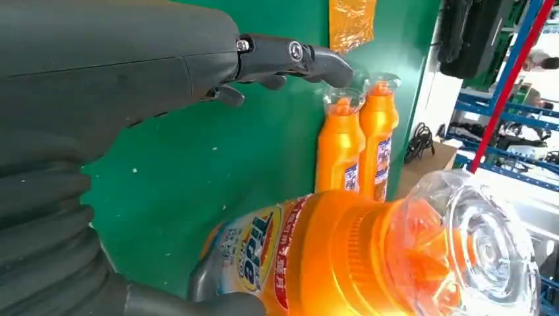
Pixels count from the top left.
Query: What's the depth of the spot at pixel [289, 90] in this frame? No need to be exact. Say it as you would aloud.
Result: three hundred seventy millimetres
Query: Compare the spot at pixel [312, 182] with the spot at pixel [351, 54]: which one is closer to the camera?
Result: the spot at pixel [351, 54]
Query: Estimate the real-world distance between the spot at pixel [289, 90] and the spot at pixel [351, 54]. No need to be exact. Say it as you would aloud.
Result: one hundred forty-nine millimetres
